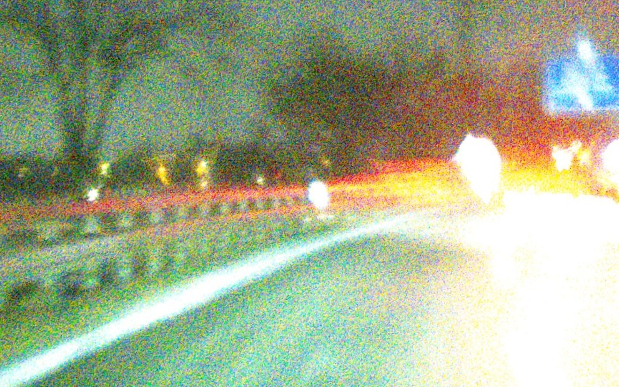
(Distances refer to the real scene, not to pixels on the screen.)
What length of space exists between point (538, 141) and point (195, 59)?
124ft

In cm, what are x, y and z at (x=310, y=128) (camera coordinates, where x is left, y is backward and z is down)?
(-5, -4044, -247)

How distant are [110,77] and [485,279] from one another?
42.0ft

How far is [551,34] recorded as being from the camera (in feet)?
195

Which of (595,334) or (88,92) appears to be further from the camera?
(88,92)

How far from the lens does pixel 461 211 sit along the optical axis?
6137 centimetres

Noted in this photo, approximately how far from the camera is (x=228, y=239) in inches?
774

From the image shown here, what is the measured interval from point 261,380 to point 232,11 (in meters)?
17.7

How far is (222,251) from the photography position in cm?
1875

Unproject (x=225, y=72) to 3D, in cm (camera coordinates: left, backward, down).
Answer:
(206, -2548, -286)

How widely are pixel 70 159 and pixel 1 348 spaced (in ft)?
55.3

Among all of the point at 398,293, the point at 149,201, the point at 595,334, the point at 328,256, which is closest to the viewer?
the point at 595,334

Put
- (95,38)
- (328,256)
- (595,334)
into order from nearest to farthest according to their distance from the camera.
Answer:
(595,334) < (328,256) < (95,38)

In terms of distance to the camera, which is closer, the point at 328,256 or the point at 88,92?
the point at 328,256

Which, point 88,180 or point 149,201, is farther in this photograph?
point 88,180

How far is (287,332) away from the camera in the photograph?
32.4 feet

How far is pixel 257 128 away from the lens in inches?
1569

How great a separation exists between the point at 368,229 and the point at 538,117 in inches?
1381

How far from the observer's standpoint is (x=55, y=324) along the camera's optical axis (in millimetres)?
9683

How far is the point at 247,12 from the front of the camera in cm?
2427

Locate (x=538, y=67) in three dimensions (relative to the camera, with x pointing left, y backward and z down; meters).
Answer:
(-13.75, -59.77, -7.23)

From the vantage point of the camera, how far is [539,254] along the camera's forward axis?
14431 millimetres

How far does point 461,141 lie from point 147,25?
4026 centimetres
